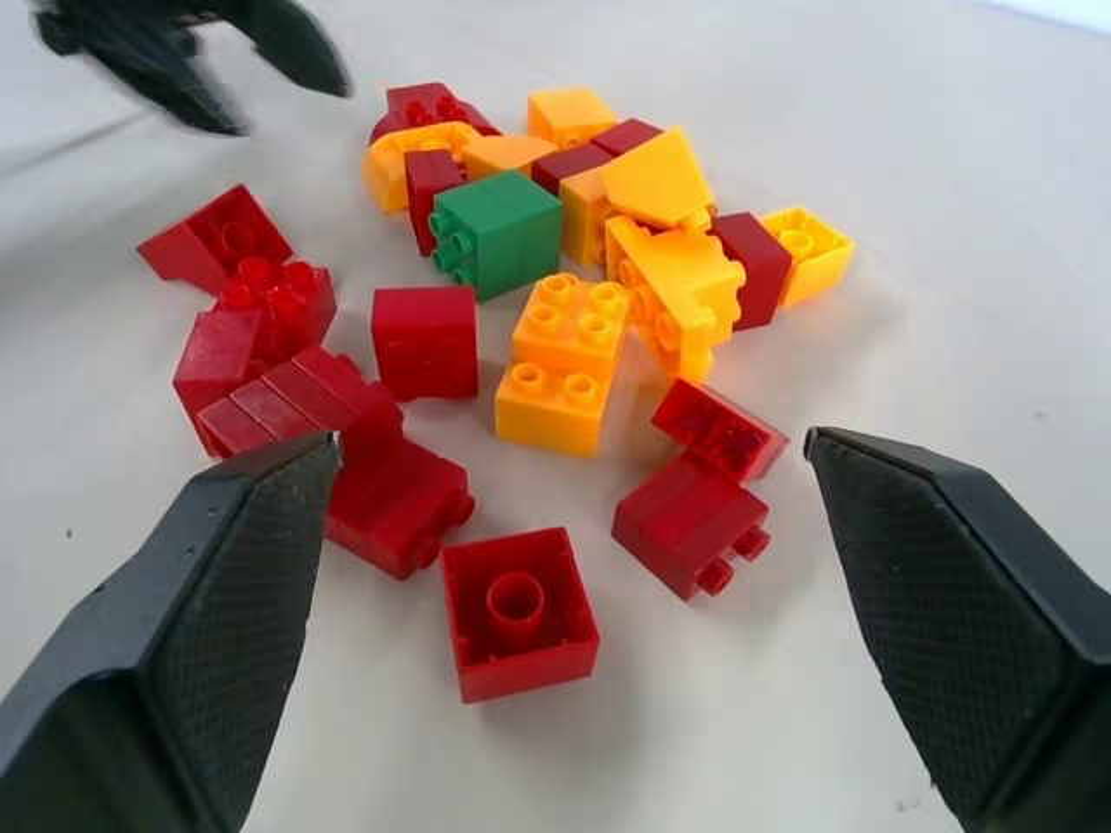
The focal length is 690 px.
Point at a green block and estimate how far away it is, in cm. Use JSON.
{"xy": [495, 226], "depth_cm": 22.9}
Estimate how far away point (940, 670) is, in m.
0.071
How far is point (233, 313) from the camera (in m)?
0.198
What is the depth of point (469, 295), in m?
0.204
